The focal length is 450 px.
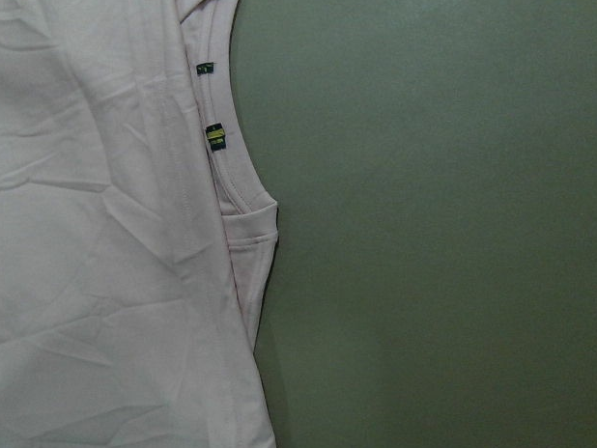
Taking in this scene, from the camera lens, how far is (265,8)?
0.305m

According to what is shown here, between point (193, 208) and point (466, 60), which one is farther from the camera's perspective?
point (193, 208)

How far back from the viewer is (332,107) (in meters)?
0.288

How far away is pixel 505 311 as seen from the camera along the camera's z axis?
0.254m

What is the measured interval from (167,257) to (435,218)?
7.04 inches

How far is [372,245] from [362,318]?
0.045 metres

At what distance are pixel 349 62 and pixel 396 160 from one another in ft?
0.236

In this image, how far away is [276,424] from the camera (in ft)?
0.932

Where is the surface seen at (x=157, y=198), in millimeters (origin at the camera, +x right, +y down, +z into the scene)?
(-98, -18, 313)

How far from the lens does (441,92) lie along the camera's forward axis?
27.1 cm

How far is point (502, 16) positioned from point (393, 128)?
0.091m

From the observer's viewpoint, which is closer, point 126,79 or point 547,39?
point 547,39

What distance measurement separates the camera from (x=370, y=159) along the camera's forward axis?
11.02 inches

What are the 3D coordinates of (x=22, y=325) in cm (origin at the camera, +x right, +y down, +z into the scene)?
(-20.7, 7.7, 33.6)

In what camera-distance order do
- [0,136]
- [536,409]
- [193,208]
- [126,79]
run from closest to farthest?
[536,409] → [193,208] → [126,79] → [0,136]

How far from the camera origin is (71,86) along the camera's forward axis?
0.339m

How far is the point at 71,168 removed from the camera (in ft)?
1.097

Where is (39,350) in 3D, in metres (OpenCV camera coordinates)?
(-0.192, 0.093, 0.332)

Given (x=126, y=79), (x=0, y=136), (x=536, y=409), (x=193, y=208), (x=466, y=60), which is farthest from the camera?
(x=0, y=136)

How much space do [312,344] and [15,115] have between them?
0.290 m

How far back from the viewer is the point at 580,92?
251 mm

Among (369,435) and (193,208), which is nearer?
(369,435)

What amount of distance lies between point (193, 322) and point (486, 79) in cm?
24.0
